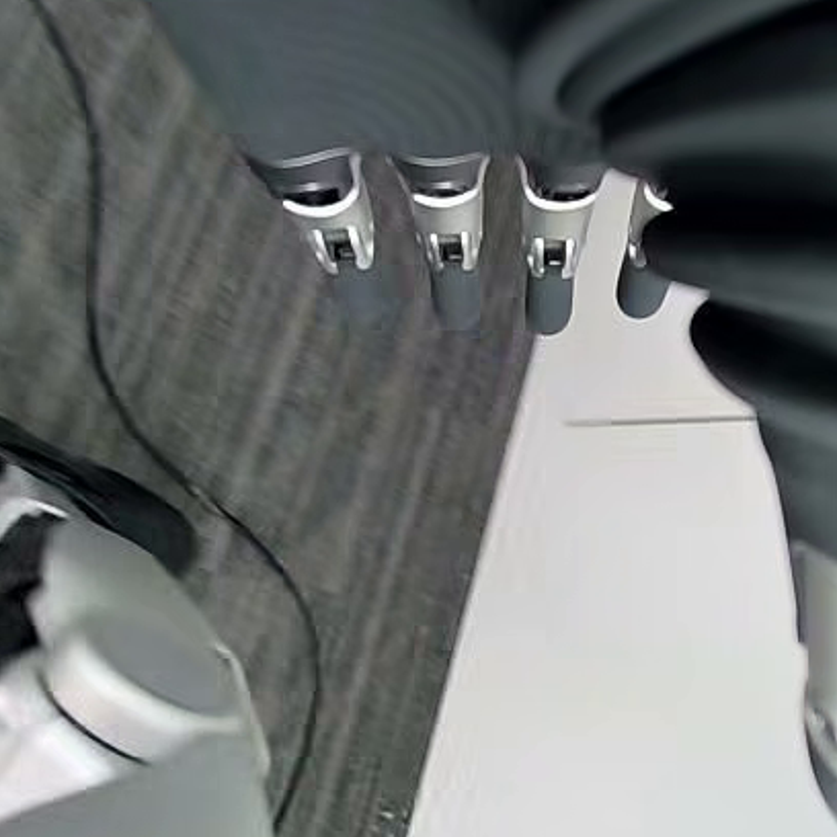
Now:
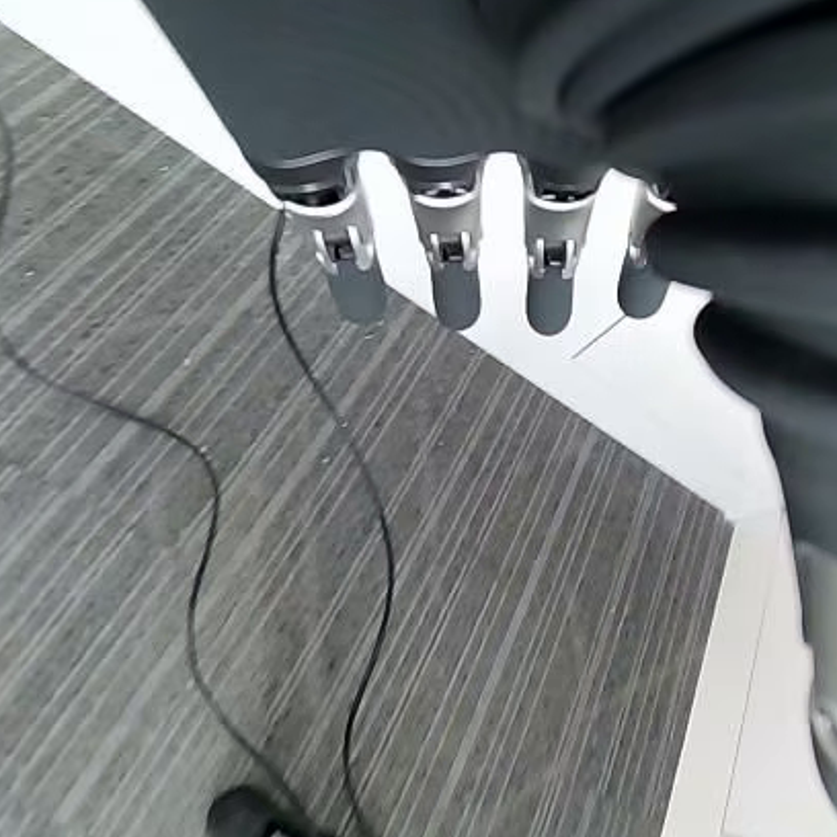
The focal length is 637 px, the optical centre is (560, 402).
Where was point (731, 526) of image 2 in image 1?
hidden
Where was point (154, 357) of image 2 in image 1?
out of view
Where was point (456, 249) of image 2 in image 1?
on the gripper
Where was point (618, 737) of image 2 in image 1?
[474, 359]
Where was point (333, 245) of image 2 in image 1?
on the gripper
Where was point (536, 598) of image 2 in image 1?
hidden
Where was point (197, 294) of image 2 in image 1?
out of view
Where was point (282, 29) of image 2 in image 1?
on the gripper
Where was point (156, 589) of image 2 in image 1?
out of view
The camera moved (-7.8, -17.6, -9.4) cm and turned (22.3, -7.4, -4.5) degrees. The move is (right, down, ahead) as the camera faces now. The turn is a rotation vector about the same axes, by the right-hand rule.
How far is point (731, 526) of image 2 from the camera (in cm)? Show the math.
Match in image 1: hidden, so can't triangulate
Depth ~ 90.8 cm
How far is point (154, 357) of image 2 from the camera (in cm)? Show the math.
Match in image 1: out of view, so can't triangulate
Depth ~ 65.9 cm
